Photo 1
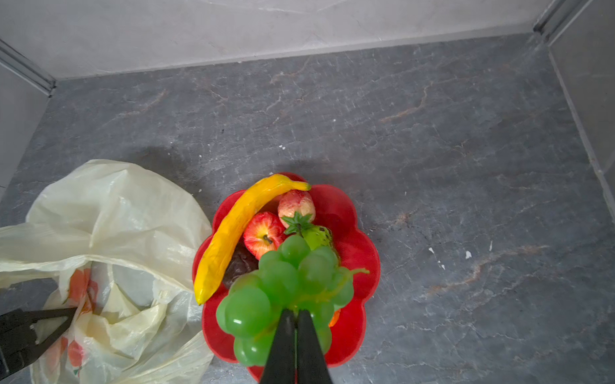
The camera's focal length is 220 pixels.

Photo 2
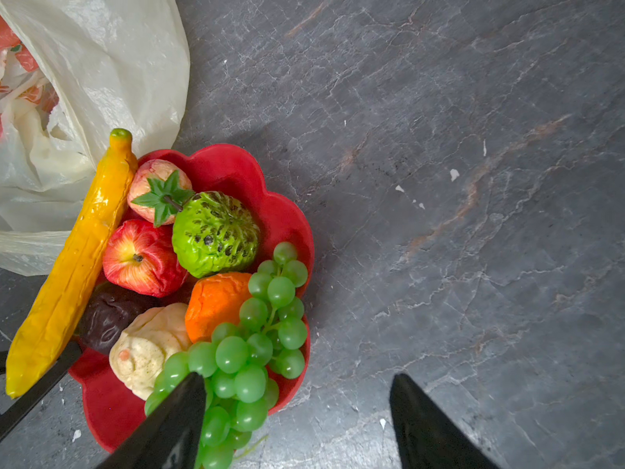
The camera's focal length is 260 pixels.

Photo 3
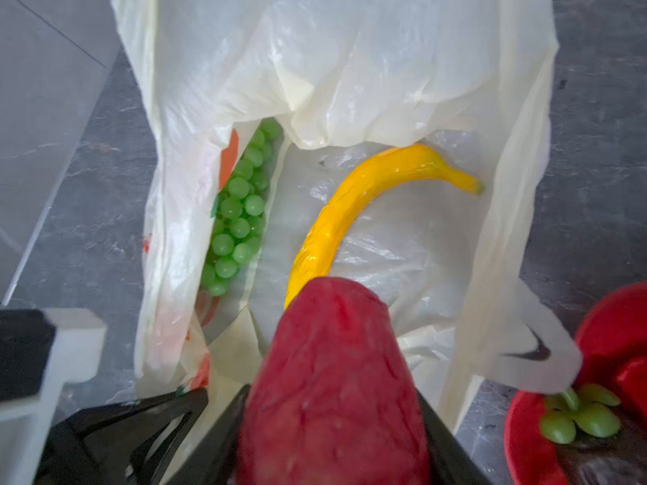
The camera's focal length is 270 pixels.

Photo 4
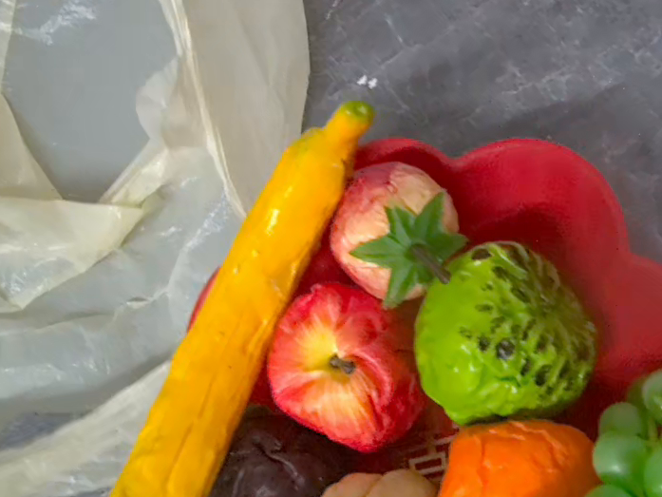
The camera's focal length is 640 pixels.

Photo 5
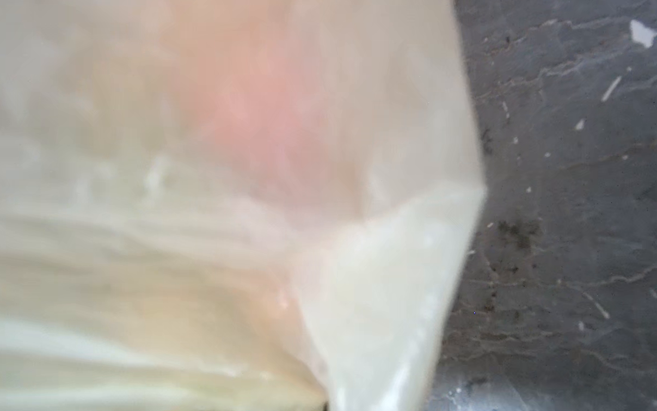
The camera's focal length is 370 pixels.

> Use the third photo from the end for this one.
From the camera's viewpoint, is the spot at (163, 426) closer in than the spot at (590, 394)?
No
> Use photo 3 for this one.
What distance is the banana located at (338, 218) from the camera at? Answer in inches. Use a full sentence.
The distance between the lens and the banana located at (338, 218) is 9.4 inches.
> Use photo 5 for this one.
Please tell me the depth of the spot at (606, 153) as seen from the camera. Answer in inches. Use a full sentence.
The camera's distance to the spot at (606, 153) comes out to 4.4 inches.
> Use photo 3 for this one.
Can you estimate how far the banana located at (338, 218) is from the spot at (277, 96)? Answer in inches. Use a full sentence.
The distance from the spot at (277, 96) to the banana located at (338, 218) is 4.7 inches.
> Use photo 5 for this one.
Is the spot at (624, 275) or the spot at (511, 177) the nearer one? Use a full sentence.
Looking at the spot at (624, 275) and the spot at (511, 177), the camera sits closer to the spot at (624, 275).
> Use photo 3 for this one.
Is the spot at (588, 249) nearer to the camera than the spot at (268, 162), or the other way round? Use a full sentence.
Of the spot at (268, 162) and the spot at (588, 249), the shallower in depth is the spot at (588, 249).
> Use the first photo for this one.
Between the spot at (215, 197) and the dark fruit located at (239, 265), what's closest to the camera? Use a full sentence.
Weighing the spot at (215, 197) against the dark fruit located at (239, 265) for camera distance, the nearer is the dark fruit located at (239, 265).
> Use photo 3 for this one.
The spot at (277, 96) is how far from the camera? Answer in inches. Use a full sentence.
The camera's distance to the spot at (277, 96) comes out to 5.3 inches.
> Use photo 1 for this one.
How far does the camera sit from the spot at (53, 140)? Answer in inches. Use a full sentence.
From where the picture was taken, the spot at (53, 140) is about 19.7 inches away.
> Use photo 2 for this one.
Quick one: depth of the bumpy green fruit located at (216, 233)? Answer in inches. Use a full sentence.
The estimated depth of the bumpy green fruit located at (216, 233) from the camera is 7.9 inches.
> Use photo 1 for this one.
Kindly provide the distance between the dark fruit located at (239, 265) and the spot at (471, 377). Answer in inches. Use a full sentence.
distance from the dark fruit located at (239, 265) to the spot at (471, 377) is roughly 12.5 inches
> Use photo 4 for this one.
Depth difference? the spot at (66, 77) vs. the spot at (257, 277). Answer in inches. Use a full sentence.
Behind the spot at (257, 277), at a greater camera distance, sits the spot at (66, 77), by 6.3 inches.
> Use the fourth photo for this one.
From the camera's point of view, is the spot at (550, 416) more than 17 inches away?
No
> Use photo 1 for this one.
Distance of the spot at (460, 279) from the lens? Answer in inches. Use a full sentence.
The z-distance from the camera to the spot at (460, 279) is 12.5 inches.
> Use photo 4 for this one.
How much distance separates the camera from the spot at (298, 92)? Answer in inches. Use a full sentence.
The spot at (298, 92) sits 15.5 inches from the camera.
